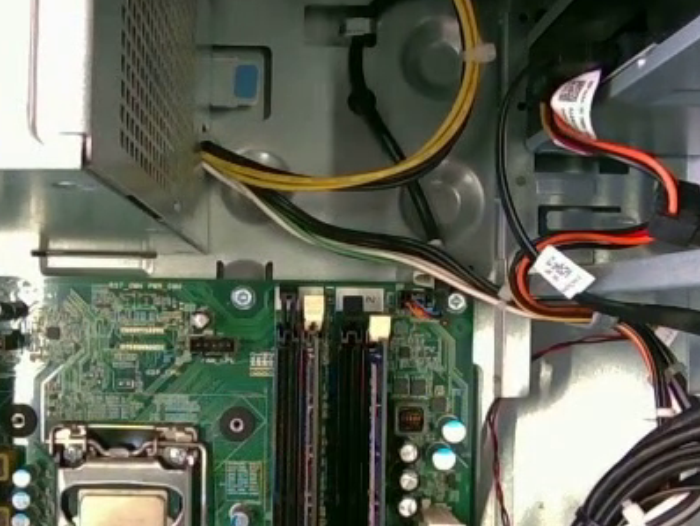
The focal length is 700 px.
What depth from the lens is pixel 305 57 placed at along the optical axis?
0.255 metres

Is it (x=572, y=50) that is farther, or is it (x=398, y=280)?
(x=398, y=280)

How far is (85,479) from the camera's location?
22.0 centimetres

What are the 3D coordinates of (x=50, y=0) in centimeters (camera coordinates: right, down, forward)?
(-4.2, -3.7, 9.6)

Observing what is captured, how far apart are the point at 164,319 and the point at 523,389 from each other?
127 mm

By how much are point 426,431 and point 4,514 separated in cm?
14.4

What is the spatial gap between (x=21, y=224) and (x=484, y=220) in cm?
15.7

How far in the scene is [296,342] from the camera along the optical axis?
23.3cm

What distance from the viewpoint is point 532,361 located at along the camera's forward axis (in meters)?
0.257

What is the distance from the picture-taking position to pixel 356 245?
0.239 meters

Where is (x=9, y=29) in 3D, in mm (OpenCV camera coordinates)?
(-48, -33, 95)

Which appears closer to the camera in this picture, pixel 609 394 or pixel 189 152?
pixel 189 152

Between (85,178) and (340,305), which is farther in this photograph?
(340,305)

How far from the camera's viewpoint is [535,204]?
25.4cm

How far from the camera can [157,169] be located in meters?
0.149

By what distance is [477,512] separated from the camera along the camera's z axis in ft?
0.808

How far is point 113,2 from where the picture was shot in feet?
0.360

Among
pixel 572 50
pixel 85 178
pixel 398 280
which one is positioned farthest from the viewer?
pixel 398 280

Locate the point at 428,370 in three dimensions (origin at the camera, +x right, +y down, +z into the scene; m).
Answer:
(0.026, 0.037, 0.240)

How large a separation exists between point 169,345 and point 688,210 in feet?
0.519

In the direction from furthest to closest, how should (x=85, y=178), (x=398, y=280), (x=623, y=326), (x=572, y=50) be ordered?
(x=398, y=280)
(x=623, y=326)
(x=572, y=50)
(x=85, y=178)

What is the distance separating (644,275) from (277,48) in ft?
0.508

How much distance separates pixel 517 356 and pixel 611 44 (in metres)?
0.108
